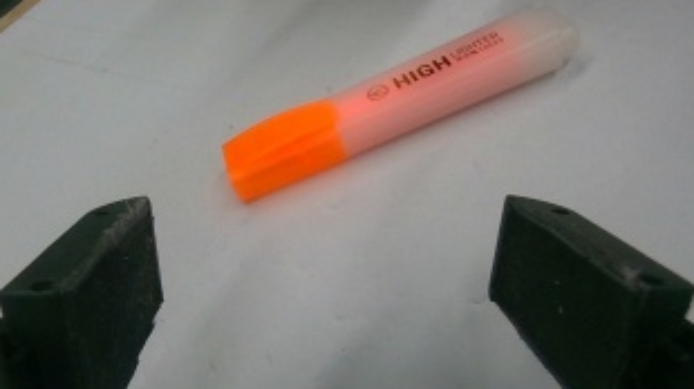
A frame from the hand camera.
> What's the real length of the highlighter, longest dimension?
12.0 cm
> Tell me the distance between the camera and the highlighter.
15.3 cm
